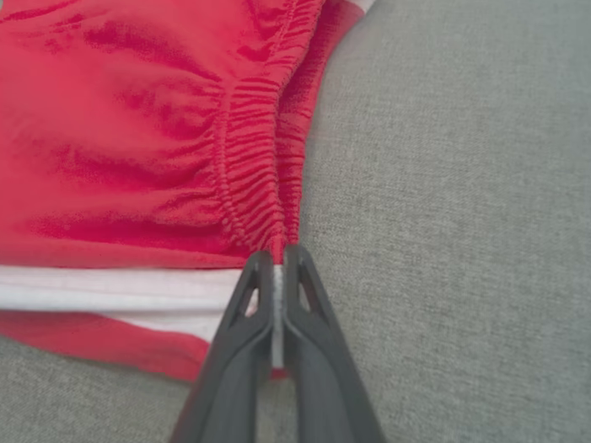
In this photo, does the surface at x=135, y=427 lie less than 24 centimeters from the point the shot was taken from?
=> yes
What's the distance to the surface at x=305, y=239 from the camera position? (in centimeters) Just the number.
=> 14.0
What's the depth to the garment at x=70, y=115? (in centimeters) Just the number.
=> 16.3
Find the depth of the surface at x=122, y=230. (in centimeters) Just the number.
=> 13.7
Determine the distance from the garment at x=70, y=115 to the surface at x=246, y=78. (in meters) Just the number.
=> 0.075
